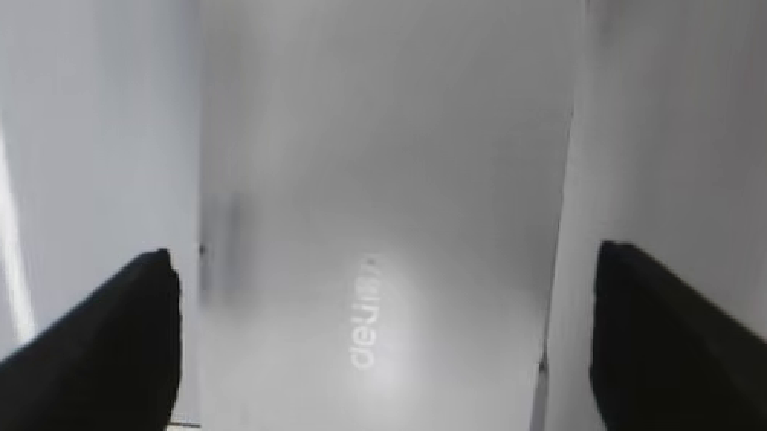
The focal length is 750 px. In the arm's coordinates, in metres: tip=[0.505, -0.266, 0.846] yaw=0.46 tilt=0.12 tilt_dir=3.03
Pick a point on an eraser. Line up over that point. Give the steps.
Eraser: pixel (387, 216)
Where the gripper would land: (390, 247)
Offset right in the picture ≈ -0.001 m
Offset up in the picture ≈ 0.005 m
Picture right, in the arm's axes = (cos(yaw), sin(yaw)) = (cos(0.46), sin(0.46)) = (0.896, 0.444)
Picture up, in the arm's axes = (-sin(yaw), cos(yaw)) = (-0.444, 0.896)
Move = offset right · picture right + offset up · picture up = -0.001 · (0.896, 0.444) + 0.005 · (-0.444, 0.896) = (-0.003, 0.004) m
Target = tip + move = (0.505, -0.266) + (-0.003, 0.004) = (0.502, -0.262) m
Distance to move = √((-0.003)² + 0.004²) = 0.005 m
Lined up before the move (within 0.02 m)? 0.005 < 0.02, so yes
